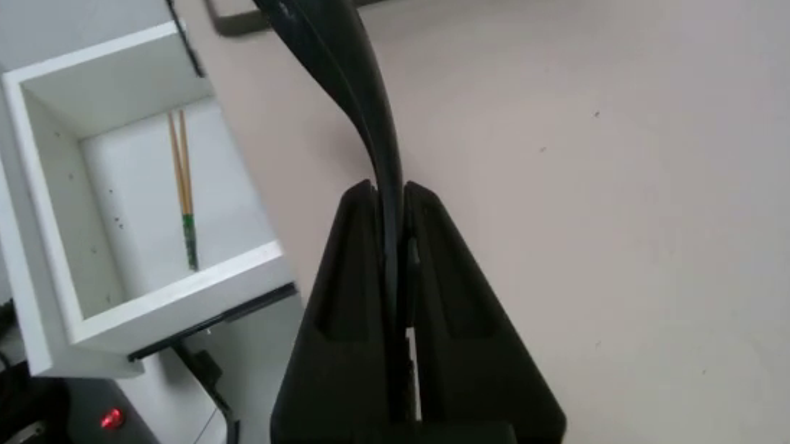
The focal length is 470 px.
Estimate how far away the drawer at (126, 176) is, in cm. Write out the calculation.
True size ≈ 34.4 cm
Edges: (96, 47), (164, 337)
Apparent size = √((164 − 96)² + (337 − 47)²) = 298 px
Depth = focal length × true size / apparent size = 470 × 34.4 / 298 = 54.3 cm
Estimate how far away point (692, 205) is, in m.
0.201
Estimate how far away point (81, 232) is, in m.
0.526
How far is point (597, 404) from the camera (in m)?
0.172
